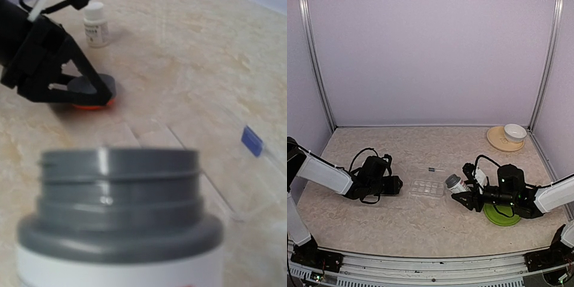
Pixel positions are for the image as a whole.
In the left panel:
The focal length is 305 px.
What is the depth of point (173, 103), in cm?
32.7
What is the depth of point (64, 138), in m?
0.301
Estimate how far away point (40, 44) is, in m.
0.245
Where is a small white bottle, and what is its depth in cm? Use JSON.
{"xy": [95, 24], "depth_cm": 40.5}
